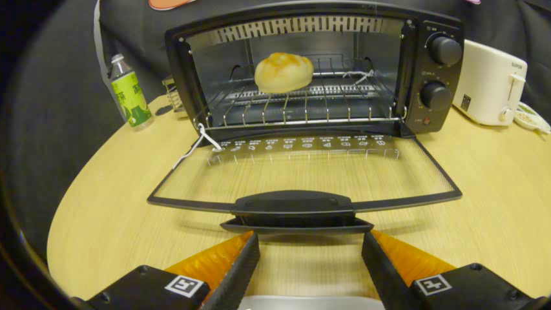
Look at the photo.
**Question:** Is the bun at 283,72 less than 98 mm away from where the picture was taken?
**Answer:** No.

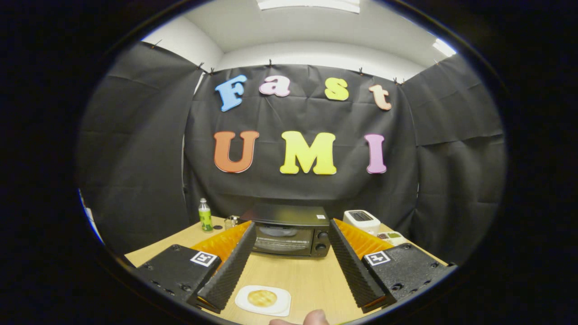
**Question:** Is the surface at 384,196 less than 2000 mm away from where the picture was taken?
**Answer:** Yes.

